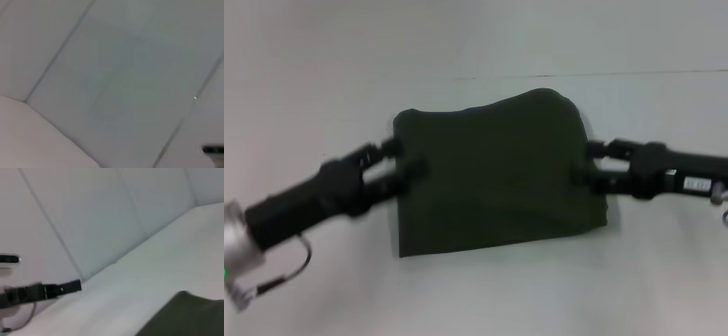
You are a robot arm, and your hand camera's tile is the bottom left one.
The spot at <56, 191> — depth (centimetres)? about 84 cm
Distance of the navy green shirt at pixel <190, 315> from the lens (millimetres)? about 427 mm
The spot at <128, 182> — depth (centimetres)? about 100 cm
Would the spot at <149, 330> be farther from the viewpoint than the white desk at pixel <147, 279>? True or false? false
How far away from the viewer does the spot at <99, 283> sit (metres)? about 0.81 m
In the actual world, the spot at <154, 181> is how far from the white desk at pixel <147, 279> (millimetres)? about 614 mm
